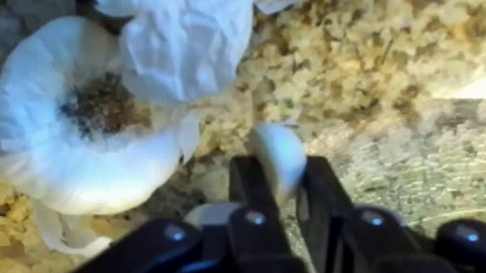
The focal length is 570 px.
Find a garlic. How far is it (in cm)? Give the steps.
Pixel: (85, 150)
Edges: (5, 64), (143, 202)
Apparent size = √((143 - 5)² + (202 - 64)²) = 195 px
Physical size ≈ 5.8 cm
Distance = focal length · physical size / apparent size = 570 · 5.8 / 195 = 17.0 cm
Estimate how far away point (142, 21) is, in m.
0.141
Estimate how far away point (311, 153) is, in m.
0.207
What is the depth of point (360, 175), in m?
0.210
